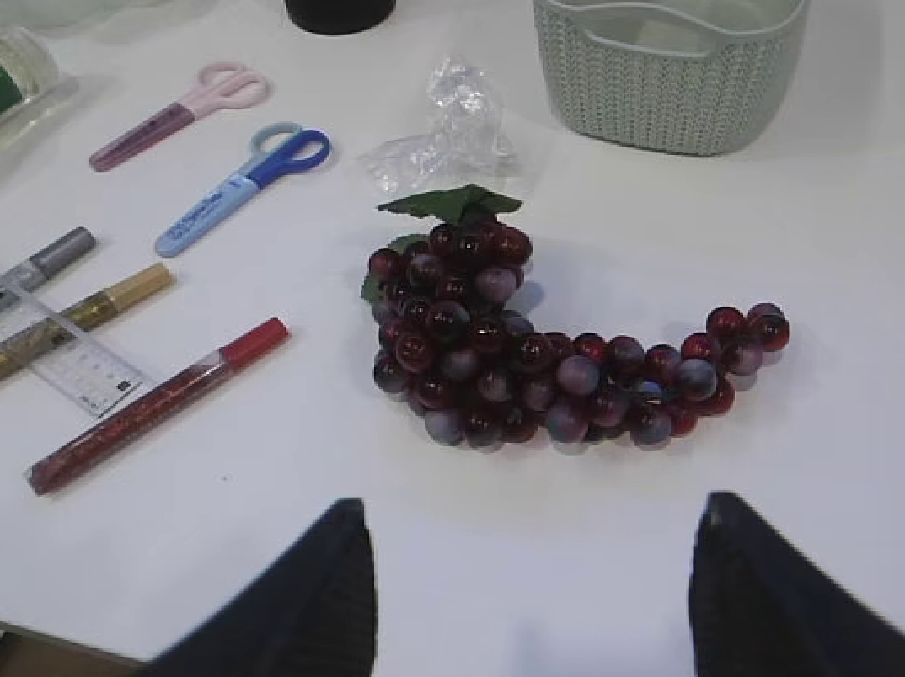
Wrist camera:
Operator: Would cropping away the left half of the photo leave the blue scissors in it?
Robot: no
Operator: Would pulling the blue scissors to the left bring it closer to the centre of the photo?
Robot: no
